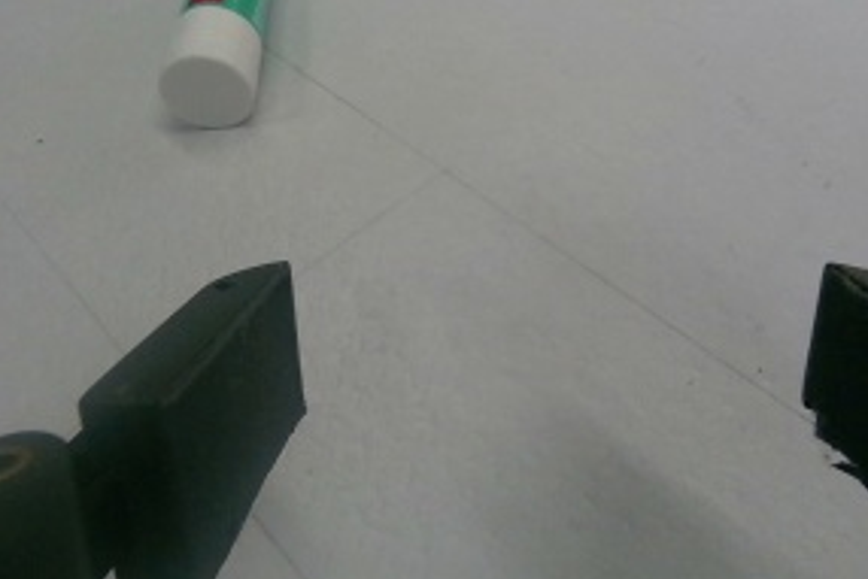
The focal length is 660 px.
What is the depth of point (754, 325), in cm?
15.8
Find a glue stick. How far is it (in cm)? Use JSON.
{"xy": [223, 19], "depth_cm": 19.1}
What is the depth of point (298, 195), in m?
0.182
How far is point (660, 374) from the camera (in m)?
0.150
